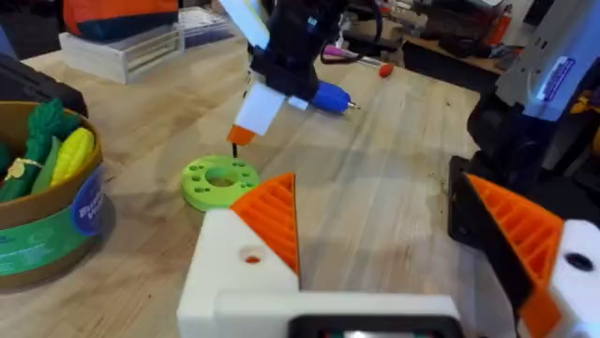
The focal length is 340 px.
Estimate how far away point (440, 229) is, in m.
0.426
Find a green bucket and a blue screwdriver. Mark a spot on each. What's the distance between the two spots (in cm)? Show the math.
Green bucket: at (47, 235), depth ≈ 24.6 cm
Blue screwdriver: at (328, 97), depth ≈ 59.4 cm
Difference across the image ≈ 29.3 cm
Depth difference = 59.4 - 24.6 = 34.8 cm
Total distance = sqrt(difference across the image^2 + depth difference^2) = sqrt(29.3^2 + 34.8^2) = 45.5 cm
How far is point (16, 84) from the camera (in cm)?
38.7
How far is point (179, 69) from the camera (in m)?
0.640
